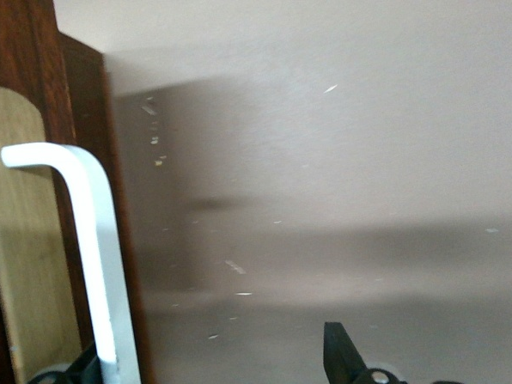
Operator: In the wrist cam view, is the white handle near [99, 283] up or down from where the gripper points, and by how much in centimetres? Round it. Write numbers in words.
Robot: up by four centimetres
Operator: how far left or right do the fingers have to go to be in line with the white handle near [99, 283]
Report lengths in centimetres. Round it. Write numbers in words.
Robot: left by four centimetres
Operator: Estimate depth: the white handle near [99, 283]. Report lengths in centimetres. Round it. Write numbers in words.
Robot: twelve centimetres
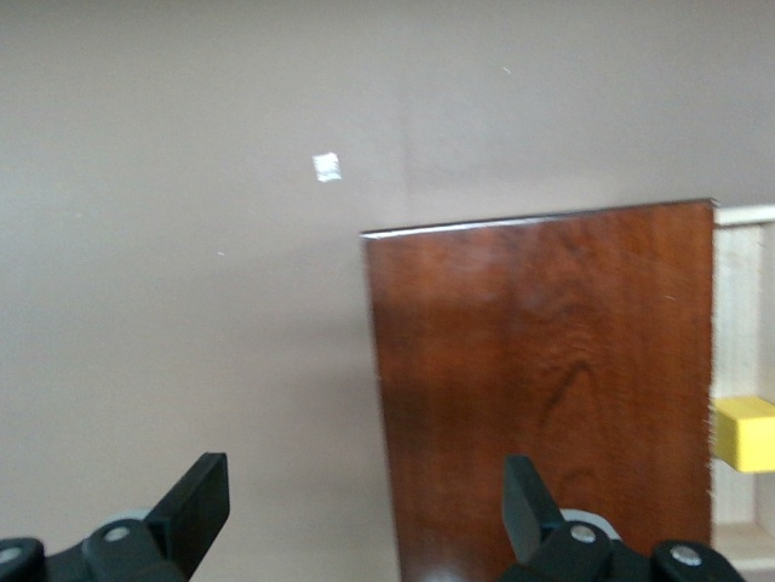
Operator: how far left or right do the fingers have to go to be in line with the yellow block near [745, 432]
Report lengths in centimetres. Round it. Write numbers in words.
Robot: right by thirty-two centimetres
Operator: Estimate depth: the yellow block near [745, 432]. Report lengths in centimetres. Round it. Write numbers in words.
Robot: forty-one centimetres
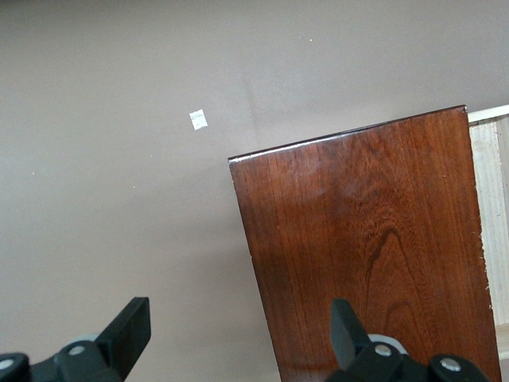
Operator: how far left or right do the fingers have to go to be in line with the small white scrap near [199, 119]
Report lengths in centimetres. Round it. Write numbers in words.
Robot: left by nine centimetres
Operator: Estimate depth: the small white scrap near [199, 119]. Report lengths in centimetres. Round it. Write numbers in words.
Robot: fifty-three centimetres
